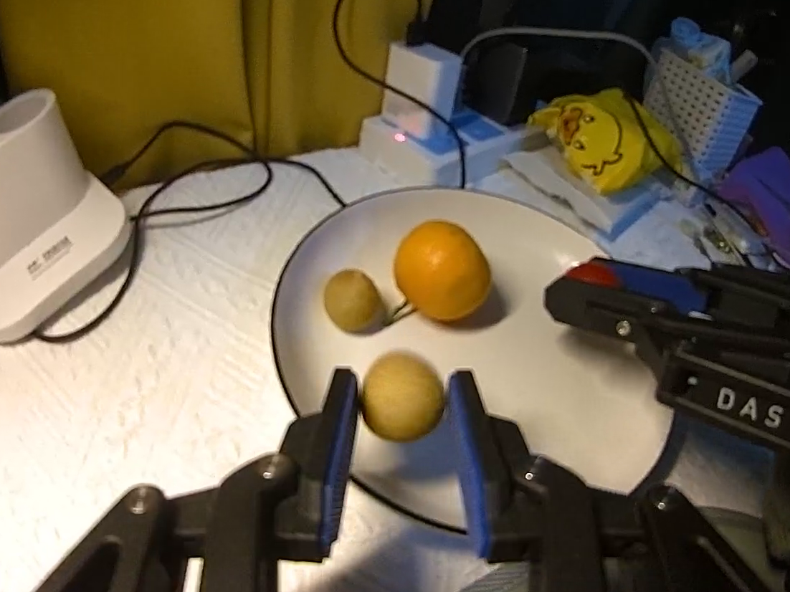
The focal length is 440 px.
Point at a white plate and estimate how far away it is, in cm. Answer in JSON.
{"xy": [581, 386], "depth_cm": 18.4}
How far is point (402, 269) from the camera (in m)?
0.178
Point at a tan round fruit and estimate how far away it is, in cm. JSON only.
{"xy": [402, 397], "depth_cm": 11.1}
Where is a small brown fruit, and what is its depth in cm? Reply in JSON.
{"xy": [352, 300], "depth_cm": 17.6}
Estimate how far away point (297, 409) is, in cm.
13.1
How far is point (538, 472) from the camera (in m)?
0.076
